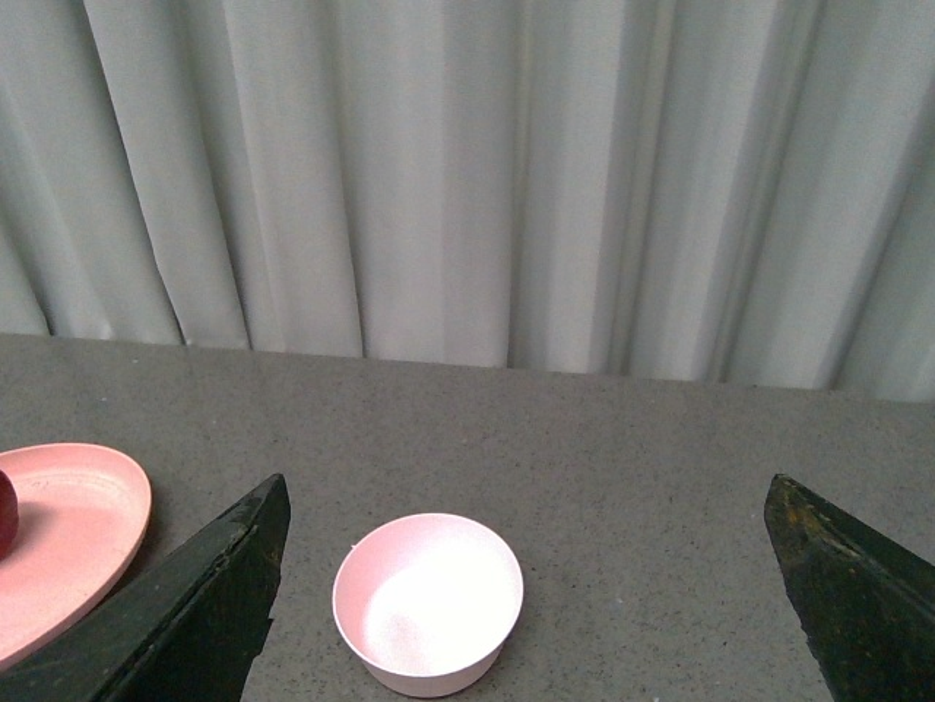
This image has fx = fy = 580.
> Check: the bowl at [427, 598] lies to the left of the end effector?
yes
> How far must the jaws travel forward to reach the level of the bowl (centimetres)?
19.9
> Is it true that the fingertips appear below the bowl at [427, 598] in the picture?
no
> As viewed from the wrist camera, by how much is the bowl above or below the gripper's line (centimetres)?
down by 28.9
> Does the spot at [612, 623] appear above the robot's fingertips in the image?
no
